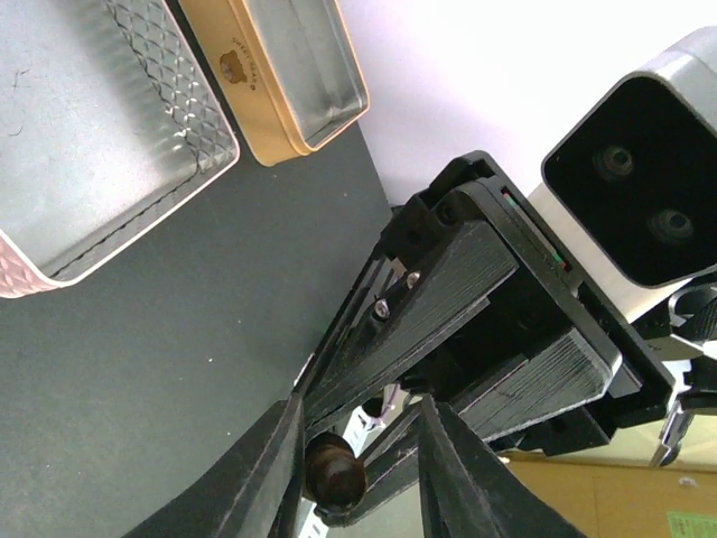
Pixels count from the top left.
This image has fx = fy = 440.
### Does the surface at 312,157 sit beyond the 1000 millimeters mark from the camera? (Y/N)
N

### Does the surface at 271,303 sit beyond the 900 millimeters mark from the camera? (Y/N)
N

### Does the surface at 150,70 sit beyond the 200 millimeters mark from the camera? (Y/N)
Y

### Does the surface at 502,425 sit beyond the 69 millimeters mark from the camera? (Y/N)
Y

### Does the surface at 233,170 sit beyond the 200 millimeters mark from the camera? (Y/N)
Y

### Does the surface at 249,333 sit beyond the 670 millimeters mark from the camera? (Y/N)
N

